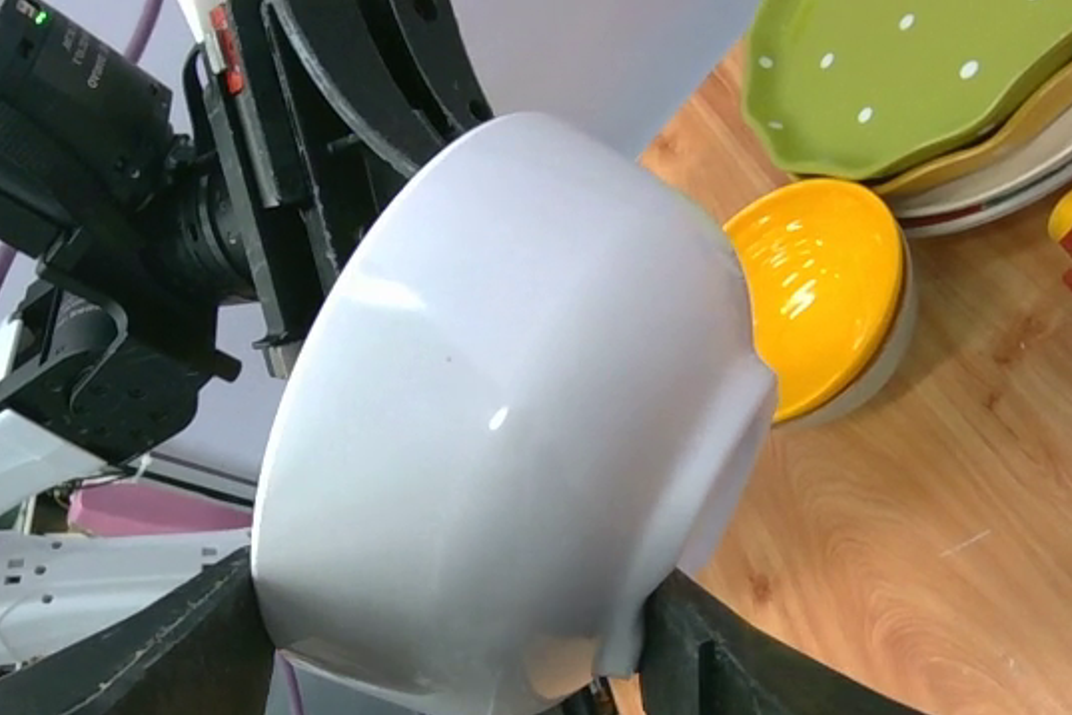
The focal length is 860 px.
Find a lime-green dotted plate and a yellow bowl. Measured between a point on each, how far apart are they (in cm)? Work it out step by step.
Lime-green dotted plate: pixel (929, 70), depth ≈ 37.7 cm
Yellow bowl: pixel (819, 282), depth ≈ 40.0 cm
Gap in the image plane ≈ 9.8 cm
Depth gap = 40.0 − 37.7 = 2.3 cm
Total distance = √(gap in the image plane² + depth gap²) = √(9.8² + 2.3²) = 10.1 cm
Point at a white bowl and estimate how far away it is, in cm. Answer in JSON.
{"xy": [510, 434], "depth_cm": 11.3}
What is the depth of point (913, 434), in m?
0.405
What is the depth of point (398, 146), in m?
0.205
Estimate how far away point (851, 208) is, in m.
0.382
